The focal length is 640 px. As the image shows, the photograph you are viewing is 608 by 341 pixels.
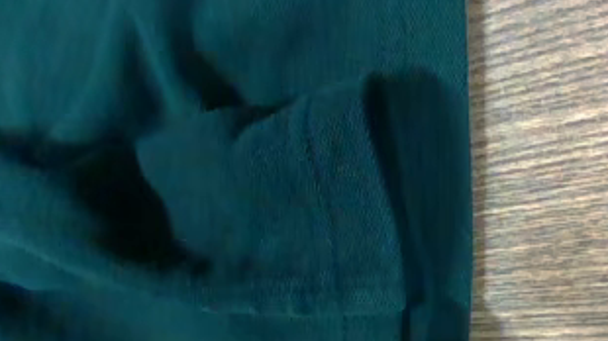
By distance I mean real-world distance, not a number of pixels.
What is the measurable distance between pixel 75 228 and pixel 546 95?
124 mm

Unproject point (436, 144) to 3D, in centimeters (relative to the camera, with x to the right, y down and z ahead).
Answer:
(3.0, -0.6, 14.3)

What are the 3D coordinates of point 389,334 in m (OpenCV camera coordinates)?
(0.021, 0.039, 0.149)

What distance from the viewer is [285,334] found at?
0.163 m

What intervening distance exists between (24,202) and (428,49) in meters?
0.117

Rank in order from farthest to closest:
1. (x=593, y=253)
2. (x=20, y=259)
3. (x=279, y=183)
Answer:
(x=20, y=259)
(x=279, y=183)
(x=593, y=253)

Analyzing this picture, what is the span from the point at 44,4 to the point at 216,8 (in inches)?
2.44

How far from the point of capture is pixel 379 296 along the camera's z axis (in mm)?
147

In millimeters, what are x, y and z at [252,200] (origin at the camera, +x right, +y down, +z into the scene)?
(-12, 8, 160)

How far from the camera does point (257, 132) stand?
0.156 meters

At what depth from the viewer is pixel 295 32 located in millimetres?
157

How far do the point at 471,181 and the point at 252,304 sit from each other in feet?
0.209

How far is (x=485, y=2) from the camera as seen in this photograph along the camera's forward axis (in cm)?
13.5

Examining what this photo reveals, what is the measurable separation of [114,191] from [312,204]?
6.0cm

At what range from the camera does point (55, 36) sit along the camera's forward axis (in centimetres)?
19.5

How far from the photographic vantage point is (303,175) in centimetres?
15.2

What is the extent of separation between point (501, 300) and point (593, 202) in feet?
0.102

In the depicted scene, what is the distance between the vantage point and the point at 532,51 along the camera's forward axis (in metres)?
0.132

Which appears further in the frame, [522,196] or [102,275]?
[102,275]

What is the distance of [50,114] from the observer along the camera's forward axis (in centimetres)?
20.0

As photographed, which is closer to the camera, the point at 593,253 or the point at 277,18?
the point at 593,253

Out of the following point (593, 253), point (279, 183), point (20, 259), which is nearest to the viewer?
point (593, 253)
